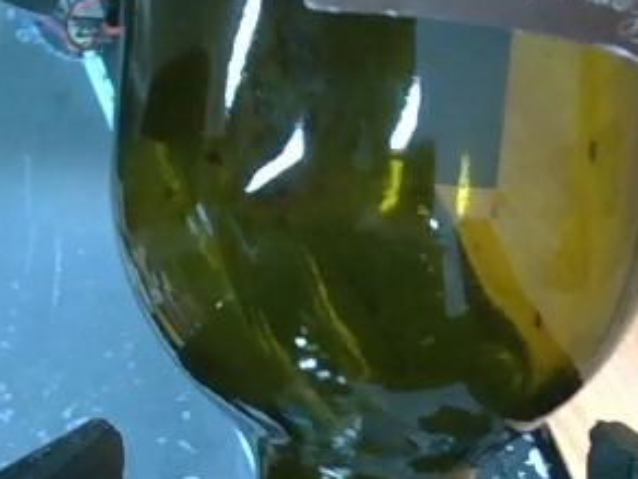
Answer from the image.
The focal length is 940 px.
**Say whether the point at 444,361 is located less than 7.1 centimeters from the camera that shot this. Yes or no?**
No

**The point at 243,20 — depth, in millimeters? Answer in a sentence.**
From the viewpoint of this photo, the point at 243,20 is 103 millimeters away.

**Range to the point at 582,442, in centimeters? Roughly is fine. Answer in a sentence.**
Relative to the camera, the point at 582,442 sits at a depth of 31 centimeters.

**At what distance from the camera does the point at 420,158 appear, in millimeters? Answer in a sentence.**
The point at 420,158 has a depth from the camera of 100 millimeters.

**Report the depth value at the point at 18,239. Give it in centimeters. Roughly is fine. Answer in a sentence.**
The camera sees the point at 18,239 at a depth of 48 centimeters.

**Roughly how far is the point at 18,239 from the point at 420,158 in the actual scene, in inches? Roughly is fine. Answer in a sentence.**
The real-world distance between the point at 18,239 and the point at 420,158 is approximately 16 inches.

